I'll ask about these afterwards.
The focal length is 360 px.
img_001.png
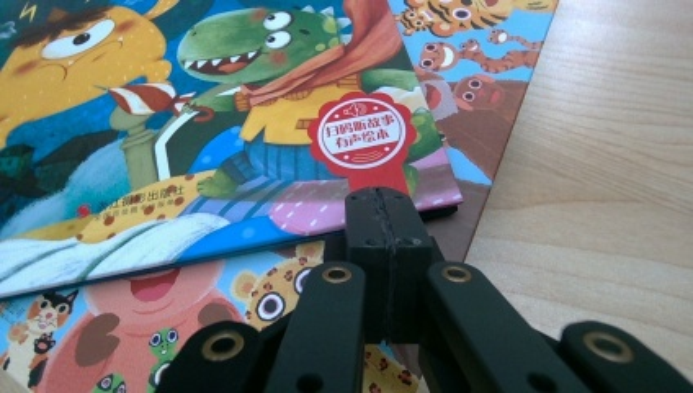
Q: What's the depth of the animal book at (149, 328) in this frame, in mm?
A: Approximately 109 millimeters.
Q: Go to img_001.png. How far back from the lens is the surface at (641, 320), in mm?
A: Maybe 112 millimeters.
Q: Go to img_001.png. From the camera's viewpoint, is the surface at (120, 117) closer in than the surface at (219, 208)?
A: no
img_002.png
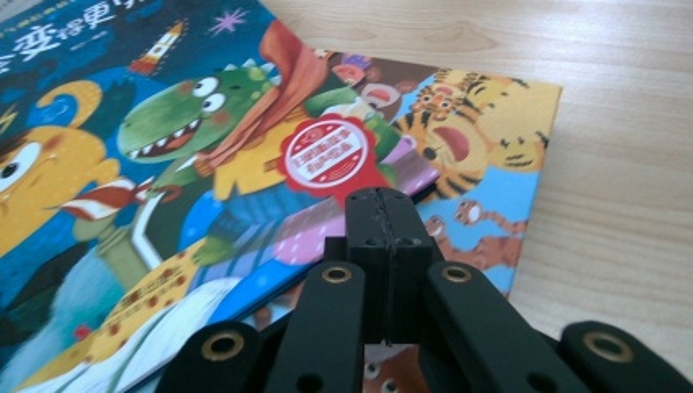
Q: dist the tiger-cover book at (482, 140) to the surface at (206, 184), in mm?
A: It's about 105 millimeters.
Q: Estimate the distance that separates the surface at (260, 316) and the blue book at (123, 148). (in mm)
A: I get 101 millimeters.
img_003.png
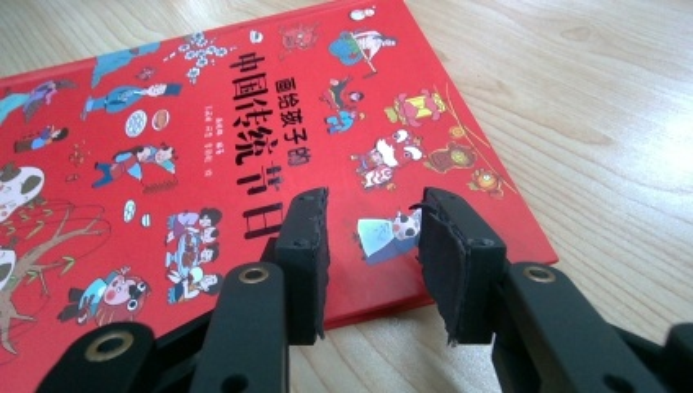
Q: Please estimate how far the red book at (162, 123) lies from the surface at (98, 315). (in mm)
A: Best guess: 86 millimeters.
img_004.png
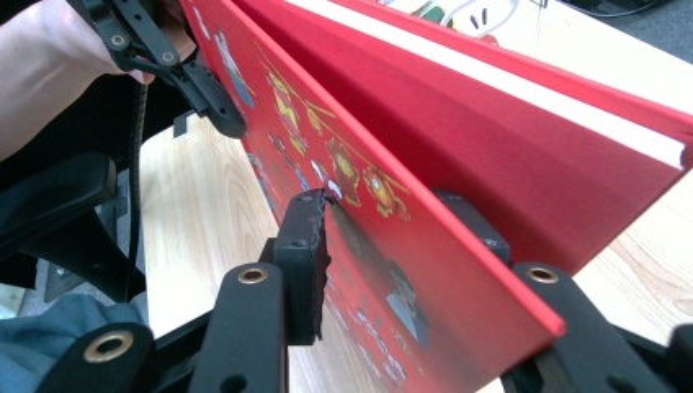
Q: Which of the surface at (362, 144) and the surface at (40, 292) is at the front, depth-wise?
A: The nearer one is the surface at (362, 144).
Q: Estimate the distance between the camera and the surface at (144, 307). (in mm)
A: About 434 millimeters.
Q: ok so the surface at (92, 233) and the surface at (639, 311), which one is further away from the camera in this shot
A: That would be the surface at (92, 233).
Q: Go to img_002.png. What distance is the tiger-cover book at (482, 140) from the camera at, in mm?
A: Estimated at 131 millimeters.
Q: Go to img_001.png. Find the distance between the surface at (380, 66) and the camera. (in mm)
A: That's 140 millimeters.
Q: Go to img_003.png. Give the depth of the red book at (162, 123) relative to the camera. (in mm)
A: Estimated at 163 millimeters.
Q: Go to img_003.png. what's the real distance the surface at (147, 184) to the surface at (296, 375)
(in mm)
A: Looks like 95 millimeters.
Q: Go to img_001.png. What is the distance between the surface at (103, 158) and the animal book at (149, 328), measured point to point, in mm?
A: Straight line: 68 millimeters.
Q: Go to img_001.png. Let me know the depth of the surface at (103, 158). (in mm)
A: It's 134 millimeters away.
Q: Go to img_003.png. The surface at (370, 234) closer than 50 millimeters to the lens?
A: no
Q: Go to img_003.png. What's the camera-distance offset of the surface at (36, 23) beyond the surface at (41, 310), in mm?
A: The surface at (36, 23) is 133 millimeters farther back.
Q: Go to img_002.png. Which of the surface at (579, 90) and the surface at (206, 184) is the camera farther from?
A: The surface at (579, 90) is further.
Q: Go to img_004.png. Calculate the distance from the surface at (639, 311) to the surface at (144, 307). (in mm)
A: Around 495 millimeters.
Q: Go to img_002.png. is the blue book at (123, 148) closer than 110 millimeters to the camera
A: no
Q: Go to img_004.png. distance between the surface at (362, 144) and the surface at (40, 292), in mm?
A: Looks like 1792 millimeters.
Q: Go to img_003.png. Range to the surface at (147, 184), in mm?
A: Close to 144 millimeters.
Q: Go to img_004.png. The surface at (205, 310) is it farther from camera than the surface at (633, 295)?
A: yes
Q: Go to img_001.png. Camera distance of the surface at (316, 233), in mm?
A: Depth: 111 millimeters.
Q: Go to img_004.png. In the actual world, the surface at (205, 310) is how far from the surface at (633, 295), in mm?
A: Best guess: 365 millimeters.
